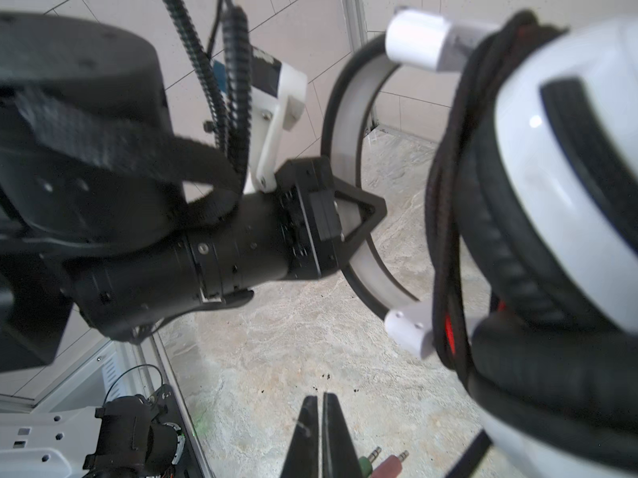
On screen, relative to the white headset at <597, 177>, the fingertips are lower.
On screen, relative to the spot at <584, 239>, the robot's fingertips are lower.
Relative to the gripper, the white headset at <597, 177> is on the right.
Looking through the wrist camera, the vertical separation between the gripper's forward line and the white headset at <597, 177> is 8 cm up.
